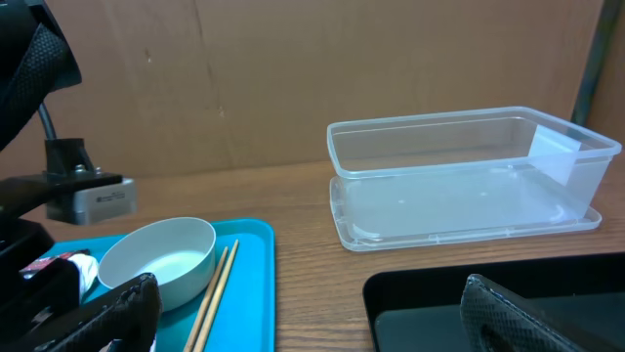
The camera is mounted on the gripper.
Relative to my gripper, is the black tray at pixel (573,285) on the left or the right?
The black tray at pixel (573,285)? right.
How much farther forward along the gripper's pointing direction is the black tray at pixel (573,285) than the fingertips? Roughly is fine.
I'd say 0.16 m.
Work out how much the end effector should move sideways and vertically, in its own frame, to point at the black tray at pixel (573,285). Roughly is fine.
Go 0.25 m right and 0.15 m down.
